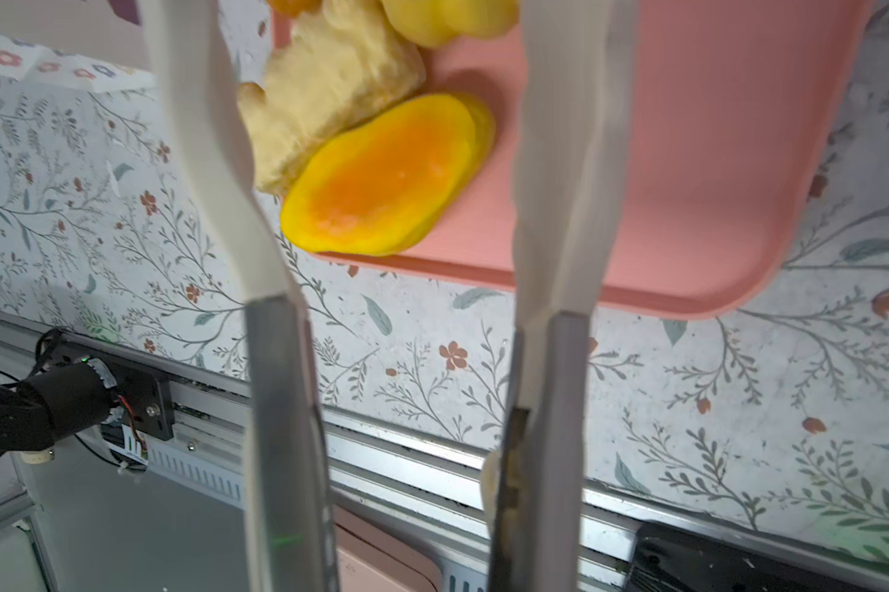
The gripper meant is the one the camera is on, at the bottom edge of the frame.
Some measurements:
What is the up/down distance the TCP must travel in the tool frame to align with the pale ridged loaf at (x=335, y=91)? Use inches. Roughly is fine. Offset is 4 inches up.
How far ahead along the tool axis is the pale ridged loaf at (x=335, y=91) from the TCP? Use inches. Roughly is fine. Looks like 6 inches.
